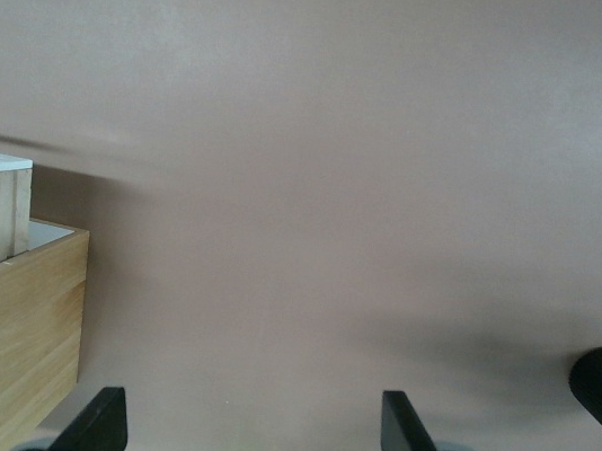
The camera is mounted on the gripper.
(1) Camera distance of the box seen at x=3, y=341 in centimetres? Write 'null' for anything that's not in the picture.
Solution: 45.7 cm
(2) Under 30 cm from the camera, the point at x=61, y=389?
Solution: Nope
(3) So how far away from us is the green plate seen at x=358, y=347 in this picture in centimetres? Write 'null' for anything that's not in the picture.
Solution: null
(4) Hey, which is nearer the camera, the point at x=14, y=242 or the point at x=536, y=233?
Solution: The point at x=14, y=242
